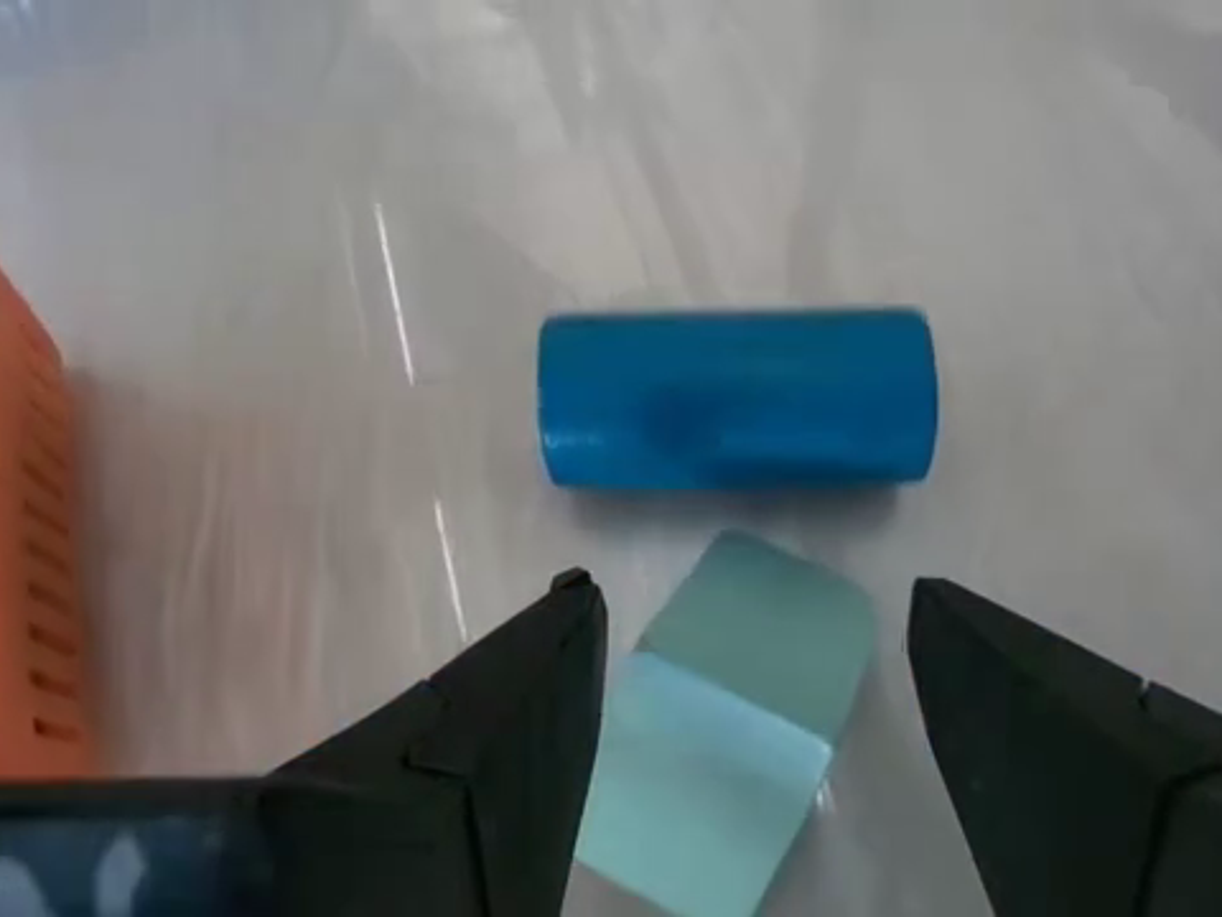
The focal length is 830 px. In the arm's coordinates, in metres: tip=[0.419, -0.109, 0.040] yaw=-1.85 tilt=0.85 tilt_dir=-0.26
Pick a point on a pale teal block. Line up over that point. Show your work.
Pale teal block: at (719, 701)
Going straight down, the gripper lands at: (758, 637)
Gap right in the image: about -0.006 m
Gap up in the image: about -0.009 m
Image right, in the arm's axes = (cos(yaw), sin(yaw)) = (cos(-1.85), sin(-1.85)) = (-0.276, -0.961)
Image up, in the arm's axes = (-sin(yaw), cos(yaw)) = (0.961, -0.276)
Move = gap right * image right + gap up * image up = -0.006 * (-0.276, -0.961) + (-0.009) * (0.961, -0.276) = (-0.007, 0.008) m
Goal = tip + move = (0.419, -0.109) + (-0.007, 0.008) = (0.412, -0.101) m
Distance to move = sqrt((-0.007)^2 + 0.008^2) = 0.011 m
Lined up before the move (within 0.02 m)? 0.011 < 0.02, so yes
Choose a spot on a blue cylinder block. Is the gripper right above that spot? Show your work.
Blue cylinder block: at (734, 403)
Going straight down, the gripper lands at: (758, 637)
Gap right in the image: about -0.002 m
Gap up in the image: about 0.037 m
Image right, in the arm's axes = (cos(yaw), sin(yaw)) = (cos(-1.85), sin(-1.85)) = (-0.276, -0.961)
Image up, in the arm's axes = (-sin(yaw), cos(yaw)) = (0.961, -0.276)
Move = gap right * image right + gap up * image up = -0.002 * (-0.276, -0.961) + 0.037 * (0.961, -0.276) = (0.036, -0.008) m
Goal = tip + move = (0.419, -0.109) + (0.036, -0.008) = (0.455, -0.117) m
Distance to move = sqrt(0.036^2 + (-0.008)^2) = 0.037 m
Lined up (within 0.02 m)? 0.037 >= 0.02, so no
